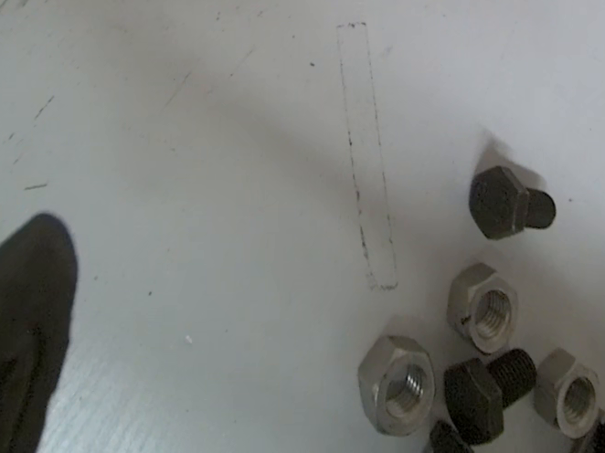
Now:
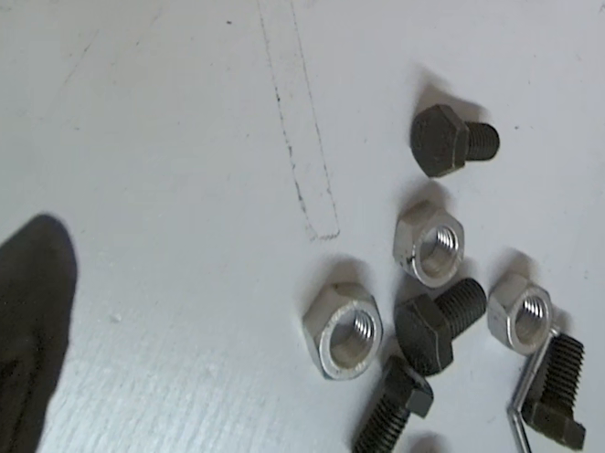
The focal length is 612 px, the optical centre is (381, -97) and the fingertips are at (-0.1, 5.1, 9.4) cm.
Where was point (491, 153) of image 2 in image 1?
[547, 222]
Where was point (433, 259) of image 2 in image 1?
[486, 323]
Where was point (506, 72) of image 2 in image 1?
[563, 142]
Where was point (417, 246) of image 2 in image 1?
[471, 307]
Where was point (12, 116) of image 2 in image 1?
[118, 131]
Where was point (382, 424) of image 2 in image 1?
out of view
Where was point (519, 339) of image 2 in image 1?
[567, 420]
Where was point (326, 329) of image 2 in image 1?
[380, 381]
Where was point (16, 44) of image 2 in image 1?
[129, 64]
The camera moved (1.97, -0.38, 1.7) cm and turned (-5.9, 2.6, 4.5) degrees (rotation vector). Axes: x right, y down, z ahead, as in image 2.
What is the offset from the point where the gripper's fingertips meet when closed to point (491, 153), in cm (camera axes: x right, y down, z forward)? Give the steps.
Match in image 1: (547, 222)
Lens distortion: small
Without the rotation = (547, 222) rotated by (5.9, -2.6, -4.5) degrees = (531, 131)
Parallax in x = 531 − 491 = 40 px
Pixels from centre = 531 − 381 = 150 px
Depth = (focal length × move right − pixels from centre × move ahead) ÷ parallax = (612 × 1.97 − 150 × 1.7) ÷ 40 = (1205.64 − 255) ÷ 40 = 950.64 ÷ 40 = 23.8 cm
Right of the camera ≈ 4.3 cm
Down from the camera ≈ 9.1 cm
Offset = (right, down, depth) − fingertips = (4.3, 9.1, 23.8) − (-0.1, 5.1, 9.4) = (4.4, 4.0, 14.4) cm
Between the fingers? no
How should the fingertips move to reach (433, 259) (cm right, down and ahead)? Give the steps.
Match in image 1: (486, 323)
Lens distortion: small
Without the rotation = (486, 323) rotated by (5.9, -2.6, -4.5) degrees = (480, 226)
Parallax in x = 480 − 433 = 47 px
Pixels from centre = 480 − 381 = 99 px
Depth = (focal length × move right − pixels from centre × move ahead) ÷ parallax = (612 × 1.97 − 99 × 1.7) ÷ 47 = (1205.64 − 168.3) ÷ 47 = 1037.34 ÷ 47 = 22.1 cm
Right of the camera ≈ 1.9 cm
Down from the camera ≈ 12.0 cm
Offset = (right, down, depth) − fingertips = (1.9, 12.0, 22.1) − (-0.1, 5.1, 9.4) = (2.0, 6.9, 12.7) cm
Between the fingers? no
